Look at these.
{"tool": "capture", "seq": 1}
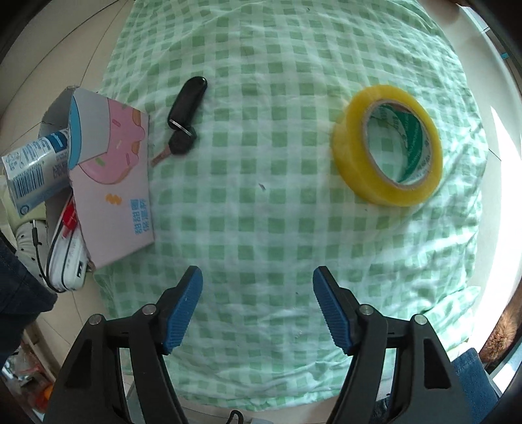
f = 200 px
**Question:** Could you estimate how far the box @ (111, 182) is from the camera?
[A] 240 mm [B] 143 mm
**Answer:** [B] 143 mm

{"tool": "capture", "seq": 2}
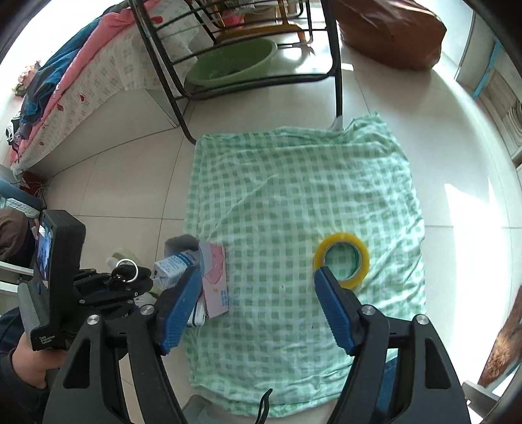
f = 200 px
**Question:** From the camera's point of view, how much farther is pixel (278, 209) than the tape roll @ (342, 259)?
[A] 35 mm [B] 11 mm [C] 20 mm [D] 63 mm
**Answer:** [D] 63 mm

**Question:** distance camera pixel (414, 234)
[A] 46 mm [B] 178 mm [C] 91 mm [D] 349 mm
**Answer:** [D] 349 mm

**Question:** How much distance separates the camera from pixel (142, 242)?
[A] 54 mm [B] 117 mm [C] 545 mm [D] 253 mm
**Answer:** [C] 545 mm

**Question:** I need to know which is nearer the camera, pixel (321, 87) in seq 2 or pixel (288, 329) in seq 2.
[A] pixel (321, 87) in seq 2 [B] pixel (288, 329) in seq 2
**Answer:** [B] pixel (288, 329) in seq 2

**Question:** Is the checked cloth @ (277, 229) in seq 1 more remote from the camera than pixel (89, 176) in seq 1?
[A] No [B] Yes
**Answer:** [B] Yes

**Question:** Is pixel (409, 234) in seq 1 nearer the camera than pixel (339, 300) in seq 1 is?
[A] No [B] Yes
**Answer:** [A] No

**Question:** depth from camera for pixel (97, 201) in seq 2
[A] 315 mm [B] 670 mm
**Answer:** [B] 670 mm

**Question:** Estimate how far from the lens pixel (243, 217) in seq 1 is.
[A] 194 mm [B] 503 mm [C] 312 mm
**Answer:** [A] 194 mm

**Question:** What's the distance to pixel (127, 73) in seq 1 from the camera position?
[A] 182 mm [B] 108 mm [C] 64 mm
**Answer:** [A] 182 mm

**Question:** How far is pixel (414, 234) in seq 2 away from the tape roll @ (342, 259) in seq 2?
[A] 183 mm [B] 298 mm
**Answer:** [A] 183 mm

